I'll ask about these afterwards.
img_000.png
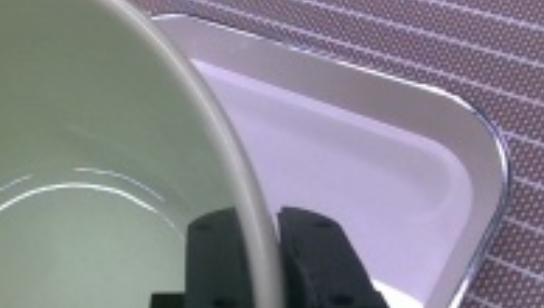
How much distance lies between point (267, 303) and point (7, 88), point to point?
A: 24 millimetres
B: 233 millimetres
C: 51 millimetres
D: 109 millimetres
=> D: 109 millimetres
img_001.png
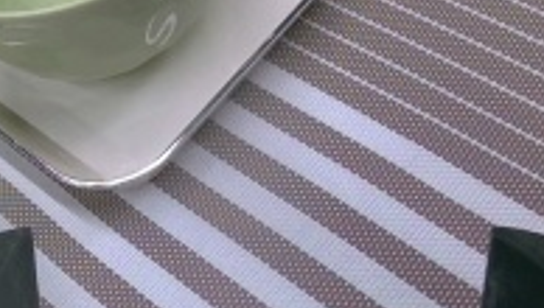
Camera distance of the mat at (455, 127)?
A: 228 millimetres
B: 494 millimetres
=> A: 228 millimetres
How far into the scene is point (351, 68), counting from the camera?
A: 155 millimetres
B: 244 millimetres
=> B: 244 millimetres
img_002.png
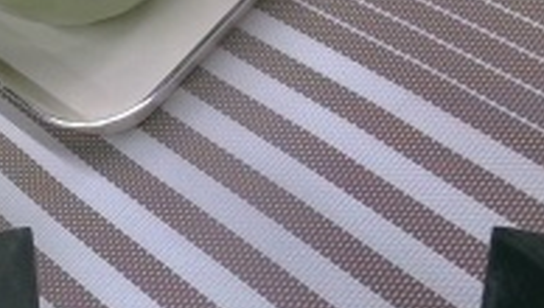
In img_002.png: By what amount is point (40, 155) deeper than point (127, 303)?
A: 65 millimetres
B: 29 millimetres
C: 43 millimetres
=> B: 29 millimetres
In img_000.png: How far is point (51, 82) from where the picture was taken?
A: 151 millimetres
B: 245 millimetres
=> A: 151 millimetres
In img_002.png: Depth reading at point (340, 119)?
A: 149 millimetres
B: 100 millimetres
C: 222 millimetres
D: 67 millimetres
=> C: 222 millimetres
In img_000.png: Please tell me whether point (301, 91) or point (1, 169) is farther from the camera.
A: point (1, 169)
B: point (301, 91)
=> B: point (301, 91)
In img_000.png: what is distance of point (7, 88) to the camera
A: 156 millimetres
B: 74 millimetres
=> A: 156 millimetres
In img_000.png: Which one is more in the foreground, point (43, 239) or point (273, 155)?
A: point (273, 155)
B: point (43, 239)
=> B: point (43, 239)
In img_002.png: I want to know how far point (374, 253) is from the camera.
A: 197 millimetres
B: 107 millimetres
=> A: 197 millimetres
